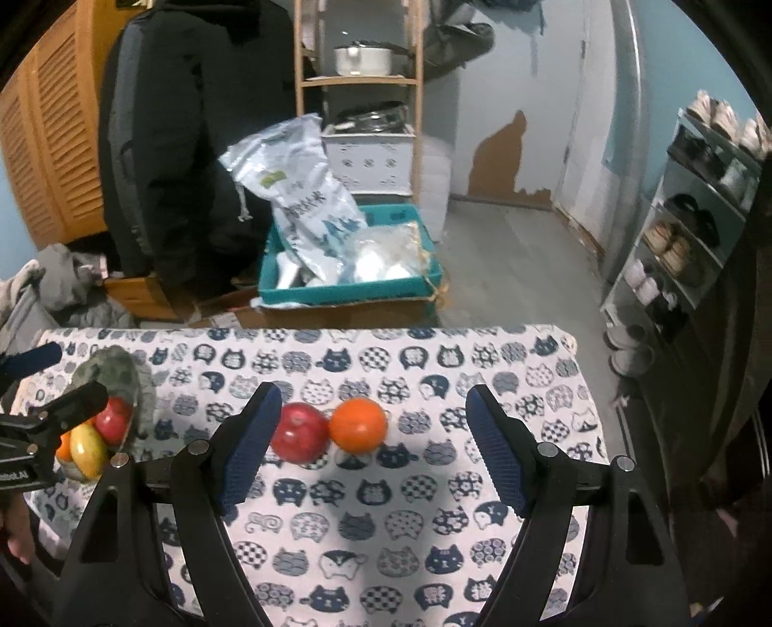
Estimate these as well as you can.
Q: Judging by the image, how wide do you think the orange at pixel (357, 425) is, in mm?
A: Maybe 64 millimetres.
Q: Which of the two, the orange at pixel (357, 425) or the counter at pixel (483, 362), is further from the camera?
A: The more distant is the counter.
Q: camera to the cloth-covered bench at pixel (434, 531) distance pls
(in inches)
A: Approximately 10.0 inches.
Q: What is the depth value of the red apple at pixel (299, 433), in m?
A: Somewhere near 0.284 metres.
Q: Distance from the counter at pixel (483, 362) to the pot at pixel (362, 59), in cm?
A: Approximately 71.1 centimetres.
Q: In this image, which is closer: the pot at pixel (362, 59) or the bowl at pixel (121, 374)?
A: The bowl is closer.
